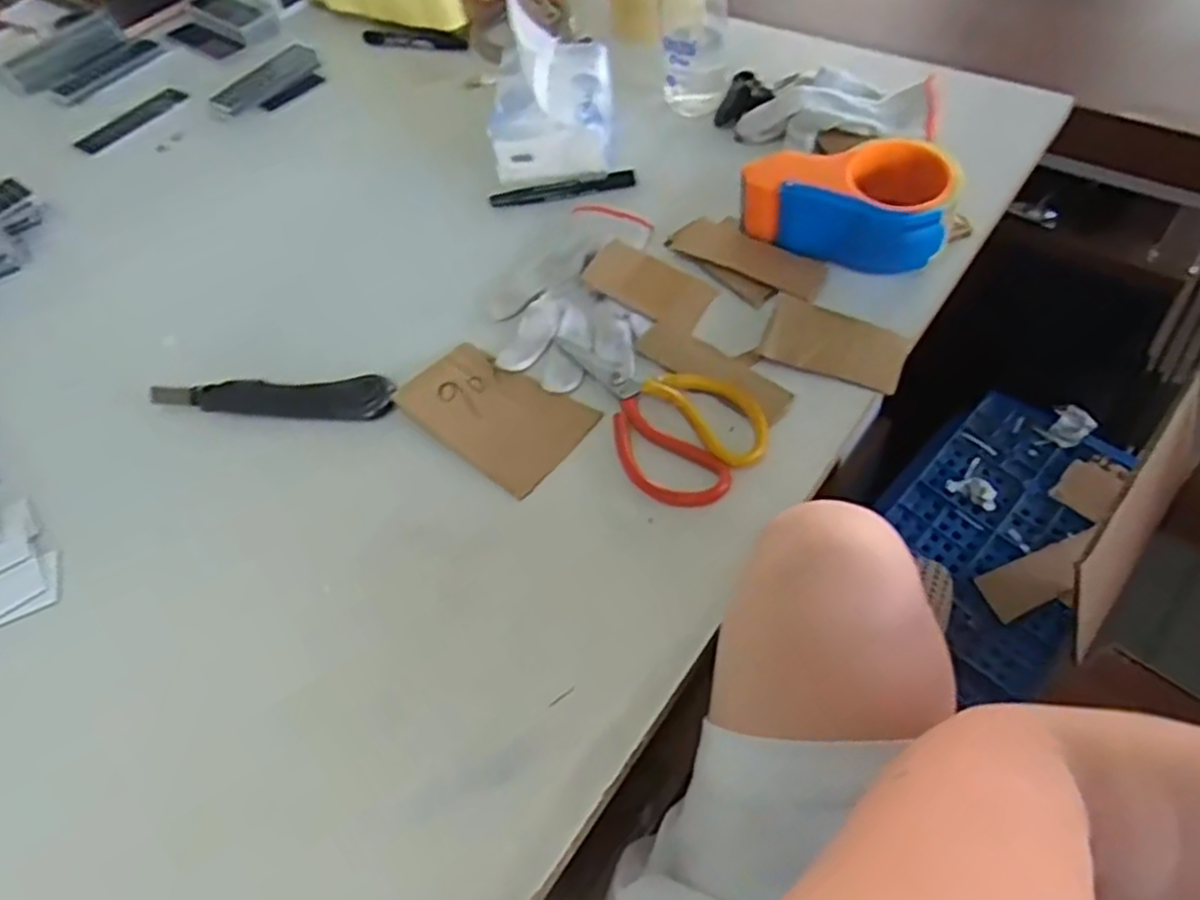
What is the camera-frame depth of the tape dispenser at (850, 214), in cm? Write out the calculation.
Edge pixels: (740, 190), (957, 190)
Actual span across the line of sight ≈ 16.7 cm
Span in pixels = 957 - 740 = 217 px
Focal length ≈ 770 px
Depth = focal length · actual span / span in pixels = 770 · 16.7 / 217 = 59.3 cm
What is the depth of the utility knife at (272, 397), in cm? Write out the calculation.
Edge pixels: (152, 402), (395, 390)
Actual span across the line of sight ≈ 17.8 cm
Span in pixels = √((395 - 152)² + (402 - 390)²) = 243 px
Depth = focal length · actual span / span in pixels = 770 · 17.8 / 243 = 56.4 cm
